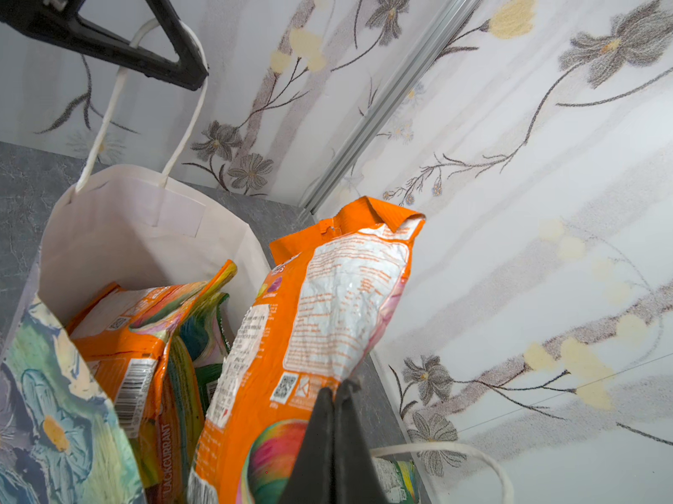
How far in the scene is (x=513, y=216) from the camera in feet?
1.605

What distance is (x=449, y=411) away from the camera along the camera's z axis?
542 millimetres

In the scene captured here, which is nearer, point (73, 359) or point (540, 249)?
point (73, 359)

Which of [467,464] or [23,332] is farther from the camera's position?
[467,464]

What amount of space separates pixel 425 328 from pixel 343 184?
1.299 ft

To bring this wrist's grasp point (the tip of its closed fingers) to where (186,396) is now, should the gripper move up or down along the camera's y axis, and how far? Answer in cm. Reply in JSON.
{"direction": "down", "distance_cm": 5.4}

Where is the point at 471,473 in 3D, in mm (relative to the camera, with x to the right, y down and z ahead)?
(233, 358, 509)

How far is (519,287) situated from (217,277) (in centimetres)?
47.6

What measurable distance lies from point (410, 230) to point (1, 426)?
250mm

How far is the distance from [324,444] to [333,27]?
0.605 meters

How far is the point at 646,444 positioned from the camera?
375 mm

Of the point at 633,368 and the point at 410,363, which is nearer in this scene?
the point at 633,368

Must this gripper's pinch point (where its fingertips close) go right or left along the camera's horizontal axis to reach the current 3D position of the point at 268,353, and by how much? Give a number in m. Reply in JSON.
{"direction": "left", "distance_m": 0.027}

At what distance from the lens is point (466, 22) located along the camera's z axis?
1.797ft

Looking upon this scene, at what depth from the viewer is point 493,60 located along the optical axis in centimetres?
51.4

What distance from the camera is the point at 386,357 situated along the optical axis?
0.641 metres

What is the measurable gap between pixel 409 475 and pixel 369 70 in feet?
2.319

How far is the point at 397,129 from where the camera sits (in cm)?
65.4

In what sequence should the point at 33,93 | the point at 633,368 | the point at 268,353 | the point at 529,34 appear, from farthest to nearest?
the point at 529,34
the point at 33,93
the point at 633,368
the point at 268,353

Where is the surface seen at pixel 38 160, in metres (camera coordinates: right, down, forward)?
(-0.450, -0.130, 0.421)

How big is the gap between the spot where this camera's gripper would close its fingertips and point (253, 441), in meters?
0.034

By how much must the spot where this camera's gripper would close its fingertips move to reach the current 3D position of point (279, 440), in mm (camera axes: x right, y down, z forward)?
(-15, 6, -8)

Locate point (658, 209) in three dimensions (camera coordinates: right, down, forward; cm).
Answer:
(41.8, -5.2, 37.3)

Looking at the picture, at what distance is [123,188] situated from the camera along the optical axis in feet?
0.657

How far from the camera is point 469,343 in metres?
0.526

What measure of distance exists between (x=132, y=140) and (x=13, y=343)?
48.7 cm

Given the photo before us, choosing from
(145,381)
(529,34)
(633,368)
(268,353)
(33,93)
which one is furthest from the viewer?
(529,34)
